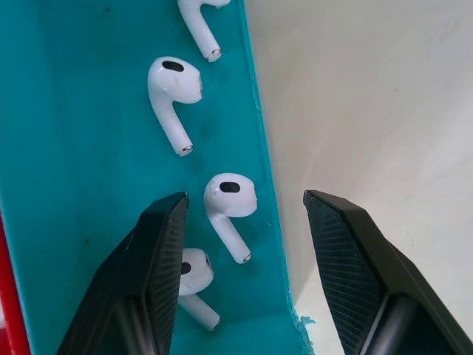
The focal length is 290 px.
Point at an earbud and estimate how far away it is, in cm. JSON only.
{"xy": [174, 80], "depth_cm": 9.3}
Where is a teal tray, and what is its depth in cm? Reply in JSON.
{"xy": [87, 157], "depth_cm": 10.9}
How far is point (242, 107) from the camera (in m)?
0.111
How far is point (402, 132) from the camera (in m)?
0.116
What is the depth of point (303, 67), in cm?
11.1
